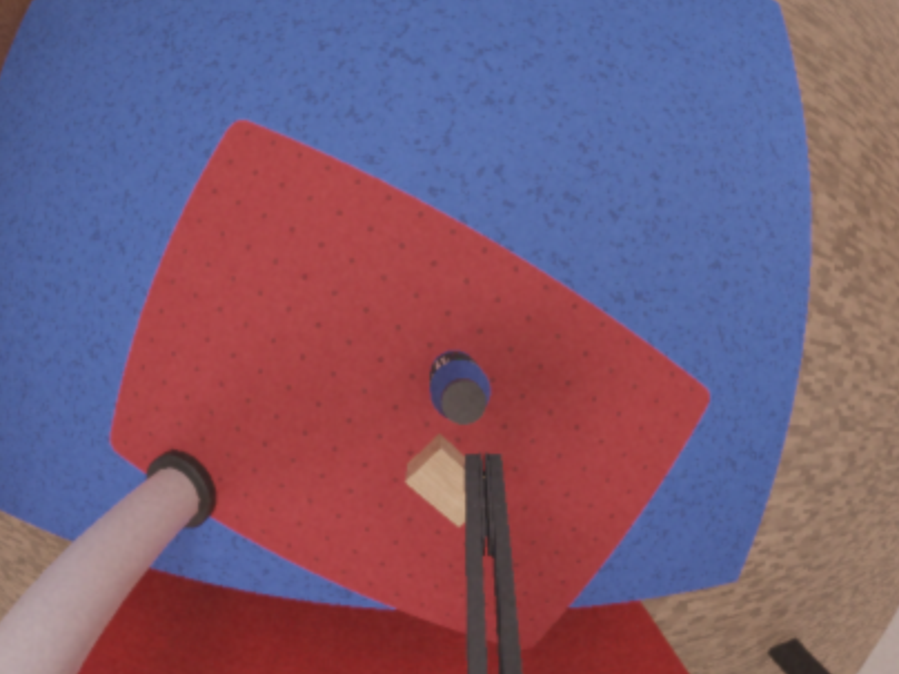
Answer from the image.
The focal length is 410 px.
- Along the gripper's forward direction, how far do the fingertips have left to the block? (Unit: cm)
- 13.7cm
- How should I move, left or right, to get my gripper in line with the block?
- left
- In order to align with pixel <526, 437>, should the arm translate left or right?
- right
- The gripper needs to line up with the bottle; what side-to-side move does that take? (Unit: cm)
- left: 0.7cm
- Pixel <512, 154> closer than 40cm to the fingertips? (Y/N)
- Y
